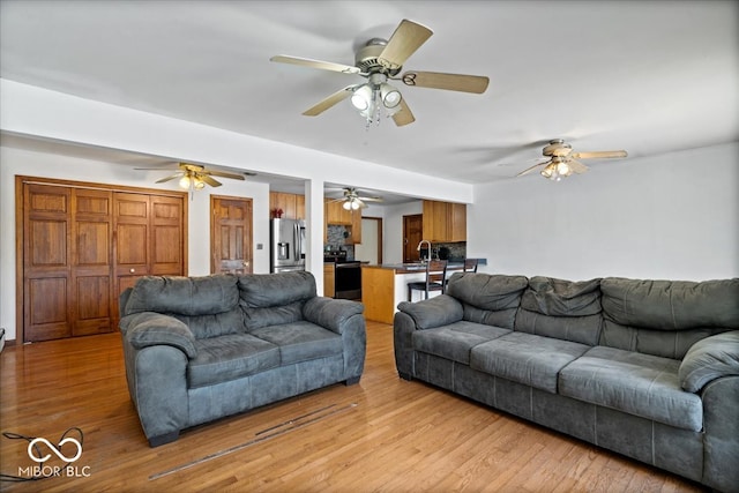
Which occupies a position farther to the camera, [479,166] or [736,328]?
[479,166]

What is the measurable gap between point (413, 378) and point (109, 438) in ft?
7.34

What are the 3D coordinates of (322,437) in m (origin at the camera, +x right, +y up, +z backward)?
(-0.30, -1.22, -2.28)

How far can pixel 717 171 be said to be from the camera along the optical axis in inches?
169

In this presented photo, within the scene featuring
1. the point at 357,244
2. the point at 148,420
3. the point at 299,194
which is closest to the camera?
the point at 148,420

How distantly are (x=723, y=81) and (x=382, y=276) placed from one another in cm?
415

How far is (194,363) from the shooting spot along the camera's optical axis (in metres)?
2.29

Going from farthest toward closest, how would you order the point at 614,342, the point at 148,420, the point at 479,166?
the point at 479,166
the point at 614,342
the point at 148,420

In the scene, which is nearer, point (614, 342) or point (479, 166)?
point (614, 342)

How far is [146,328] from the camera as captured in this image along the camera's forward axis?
7.16ft

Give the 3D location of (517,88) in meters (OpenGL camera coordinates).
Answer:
(1.11, 1.19, -2.68)

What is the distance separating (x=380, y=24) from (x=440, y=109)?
1.30 meters

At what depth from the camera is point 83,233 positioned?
4.72 m

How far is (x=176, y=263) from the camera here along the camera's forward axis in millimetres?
5430

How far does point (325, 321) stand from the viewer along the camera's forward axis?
312cm

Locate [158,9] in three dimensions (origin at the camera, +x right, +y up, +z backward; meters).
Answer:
(-1.04, 1.17, -1.77)

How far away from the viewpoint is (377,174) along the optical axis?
512 centimetres

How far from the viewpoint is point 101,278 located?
4848 mm

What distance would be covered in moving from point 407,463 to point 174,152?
10.4 ft

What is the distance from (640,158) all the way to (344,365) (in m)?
4.81

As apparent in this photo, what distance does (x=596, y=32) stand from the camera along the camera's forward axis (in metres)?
1.99

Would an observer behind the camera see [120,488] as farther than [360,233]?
No

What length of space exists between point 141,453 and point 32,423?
3.22 ft
